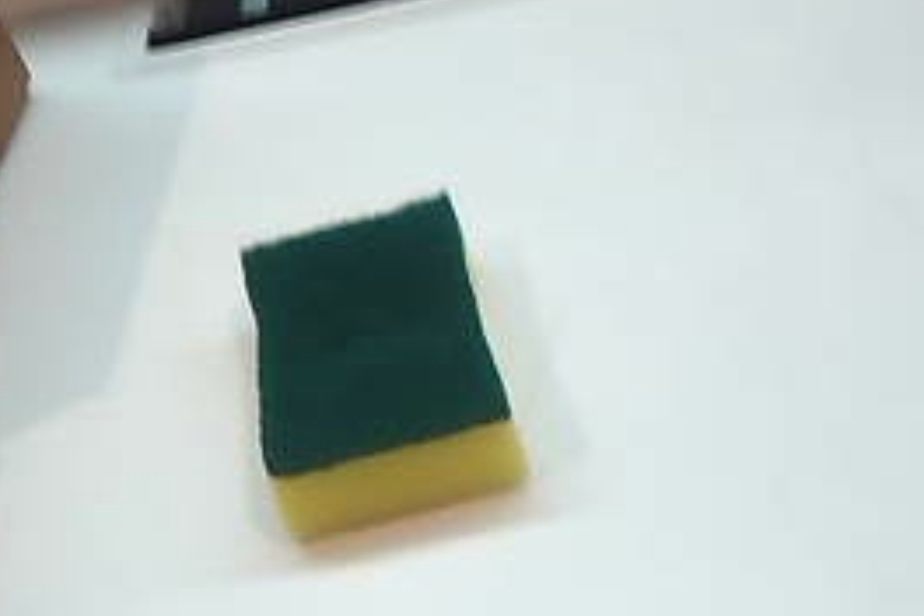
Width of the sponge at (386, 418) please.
~6.6 cm
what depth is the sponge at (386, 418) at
~43.8 cm
